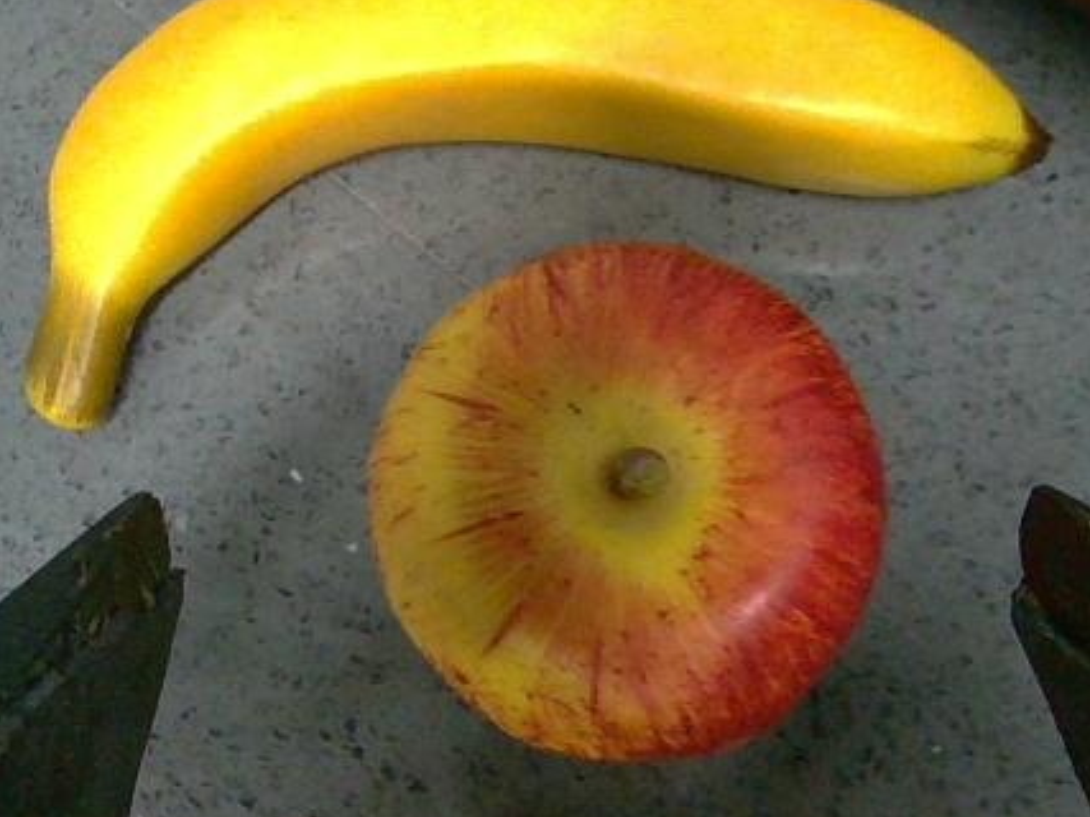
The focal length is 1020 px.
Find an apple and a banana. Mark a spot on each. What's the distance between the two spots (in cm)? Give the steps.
Apple: pixel (626, 478), depth ≈ 12.1 cm
Banana: pixel (616, 47), depth ≈ 18.2 cm
Gap in the image plane ≈ 6.6 cm
Depth gap = 18.2 − 12.1 = 6.1 cm
Total distance = √(gap in the image plane² + depth gap²) = √(6.6² + 6.1²) = 9.0 cm
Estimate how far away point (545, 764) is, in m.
0.169
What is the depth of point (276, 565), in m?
0.187
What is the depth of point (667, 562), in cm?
11.7
